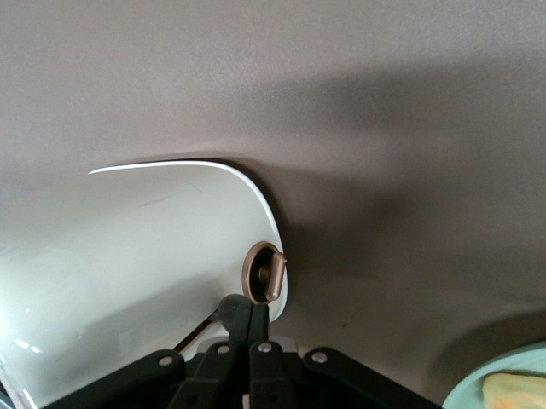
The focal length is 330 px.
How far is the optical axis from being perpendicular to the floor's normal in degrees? 52 degrees
